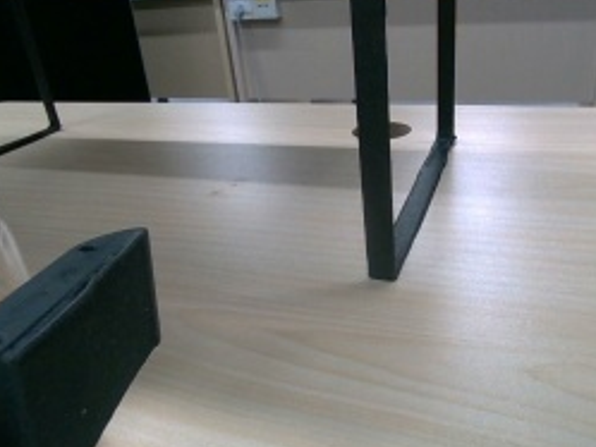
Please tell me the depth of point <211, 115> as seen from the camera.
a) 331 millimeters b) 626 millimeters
b
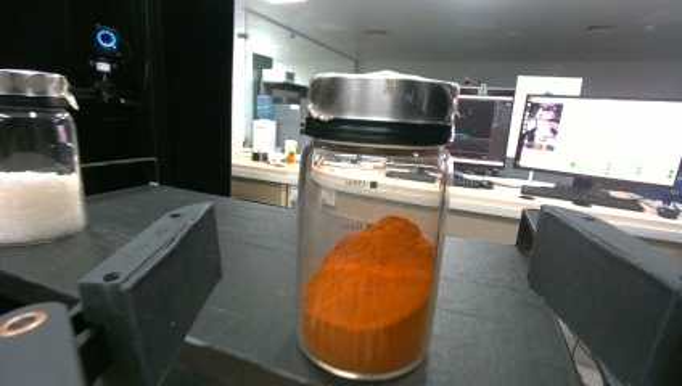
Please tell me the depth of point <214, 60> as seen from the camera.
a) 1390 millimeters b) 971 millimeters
a
